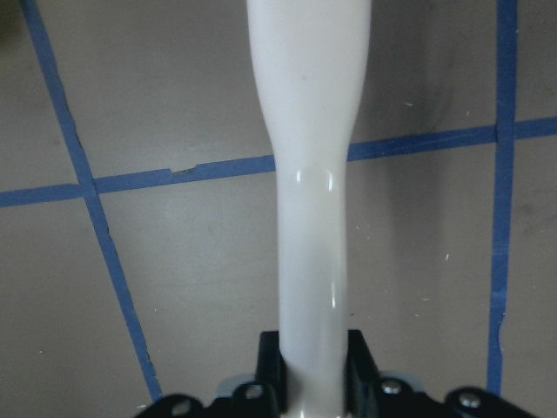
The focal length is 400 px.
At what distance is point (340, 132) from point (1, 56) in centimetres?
20.8

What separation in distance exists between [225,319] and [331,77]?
20.0 cm

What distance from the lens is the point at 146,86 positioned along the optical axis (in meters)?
0.224

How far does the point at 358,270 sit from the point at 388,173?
6.5cm

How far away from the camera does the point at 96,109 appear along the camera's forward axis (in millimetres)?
231

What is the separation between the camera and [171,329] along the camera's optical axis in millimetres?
284

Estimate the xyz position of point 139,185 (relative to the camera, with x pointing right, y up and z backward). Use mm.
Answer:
(-85, 15, -246)

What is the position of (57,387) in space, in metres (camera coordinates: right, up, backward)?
(-0.173, -0.137, -0.313)

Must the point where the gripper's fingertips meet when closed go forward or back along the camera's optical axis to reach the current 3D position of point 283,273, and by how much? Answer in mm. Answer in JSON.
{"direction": "back", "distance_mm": 25}

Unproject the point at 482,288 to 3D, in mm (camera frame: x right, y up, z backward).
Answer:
(128, -49, -255)

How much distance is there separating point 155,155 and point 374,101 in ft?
0.423

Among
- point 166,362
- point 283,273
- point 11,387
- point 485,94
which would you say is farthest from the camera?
point 11,387

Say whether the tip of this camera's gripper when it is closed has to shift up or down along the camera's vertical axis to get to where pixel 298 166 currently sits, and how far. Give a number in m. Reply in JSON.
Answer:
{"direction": "up", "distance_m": 0.072}

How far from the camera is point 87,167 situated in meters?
0.244

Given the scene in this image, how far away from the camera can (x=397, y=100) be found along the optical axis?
217 mm

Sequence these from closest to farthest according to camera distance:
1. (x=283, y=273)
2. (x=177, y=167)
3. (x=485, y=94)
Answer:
1. (x=283, y=273)
2. (x=485, y=94)
3. (x=177, y=167)

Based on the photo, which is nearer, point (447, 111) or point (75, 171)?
point (447, 111)

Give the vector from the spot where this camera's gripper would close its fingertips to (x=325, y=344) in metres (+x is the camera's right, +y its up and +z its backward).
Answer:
(0.003, 0.014, 0.029)

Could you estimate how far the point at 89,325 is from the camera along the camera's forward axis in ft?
0.944

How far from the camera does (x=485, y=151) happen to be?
0.223 metres

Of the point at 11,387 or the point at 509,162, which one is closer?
the point at 509,162

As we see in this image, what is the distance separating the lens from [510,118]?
21.6 cm

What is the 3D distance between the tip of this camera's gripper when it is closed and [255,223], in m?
0.105

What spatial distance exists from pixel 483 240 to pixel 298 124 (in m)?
0.172

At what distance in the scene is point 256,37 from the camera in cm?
12.6

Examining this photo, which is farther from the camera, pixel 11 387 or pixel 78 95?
pixel 11 387

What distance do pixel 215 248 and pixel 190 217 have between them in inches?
1.02
